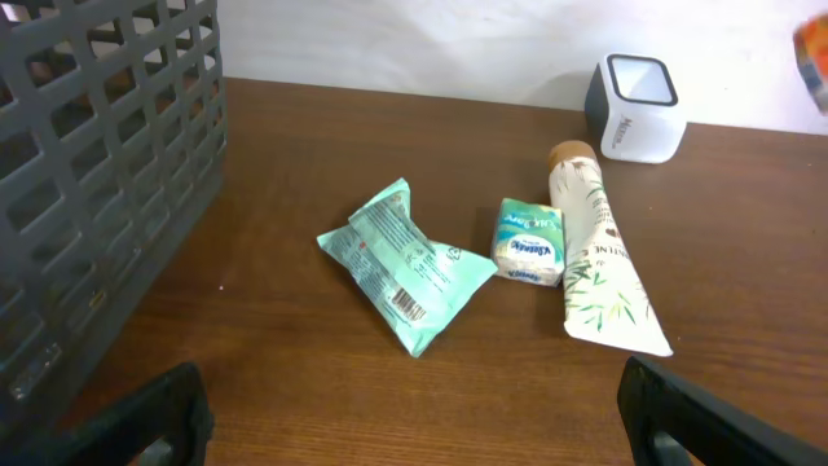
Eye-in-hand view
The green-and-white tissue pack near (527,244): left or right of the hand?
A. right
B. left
A. right
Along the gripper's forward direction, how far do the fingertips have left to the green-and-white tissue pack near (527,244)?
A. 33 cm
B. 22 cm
B. 22 cm
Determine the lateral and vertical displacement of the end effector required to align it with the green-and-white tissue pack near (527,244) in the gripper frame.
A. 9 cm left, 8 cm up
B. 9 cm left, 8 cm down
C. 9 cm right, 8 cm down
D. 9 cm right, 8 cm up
C. 9 cm right, 8 cm down
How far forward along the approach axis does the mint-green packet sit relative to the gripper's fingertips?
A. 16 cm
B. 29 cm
A. 16 cm
